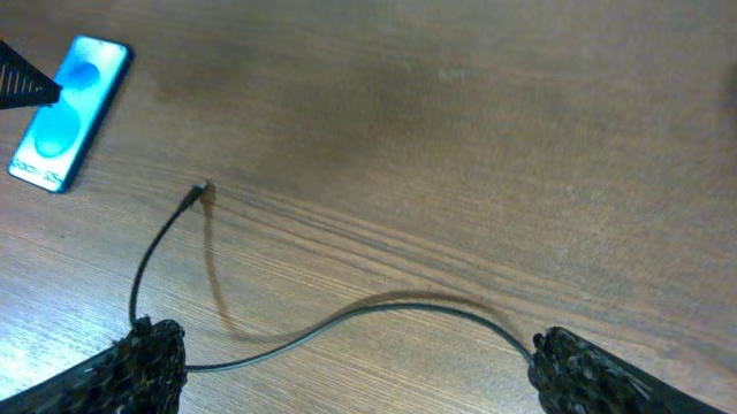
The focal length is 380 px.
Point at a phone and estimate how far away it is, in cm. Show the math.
Position in the image: (65, 122)
Edge pixels: (35, 184), (107, 41)
Size in pixels = √((107 − 35)² + (184 − 41)²) = 160 px
Real size ≈ 15.7 cm
Depth = focal length × real size ÷ size in pixels = 380 × 15.7 ÷ 160 = 37.3 cm
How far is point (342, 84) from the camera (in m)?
0.322
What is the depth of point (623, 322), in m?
0.241
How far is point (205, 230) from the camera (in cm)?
31.5
